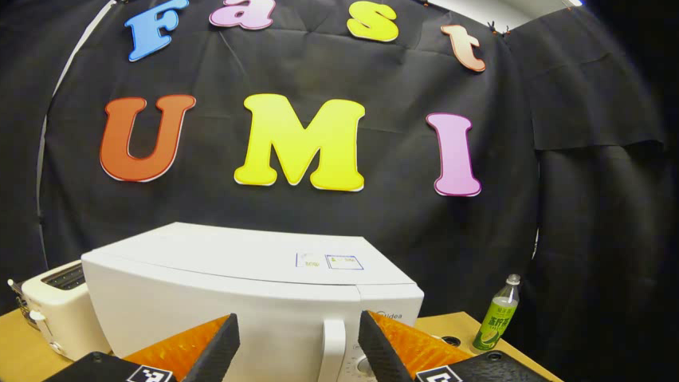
Prompt: What's the z-distance of pixel 239,28 from the camera?
Response: 0.594 m

Prompt: What's the z-distance of the white microwave @ 243,298 from the camera?
Response: 0.197 m

Prompt: What's the z-distance of the green bottle @ 497,313 from the camera?
Response: 0.372 m

Prompt: What's the z-distance of pixel 366,206 from the camera?
Response: 0.629 m

Prompt: What's the z-distance of pixel 473,181 from the camera?
Response: 0.682 m

Prompt: What's the z-distance of pixel 253,105 from the camera?
Response: 0.594 m

Prompt: What's the range from the camera to pixel 448,60?
Response: 0.708 m

Prompt: Pixel 448,60 and the white microwave @ 243,298: distance?
Response: 0.927 m

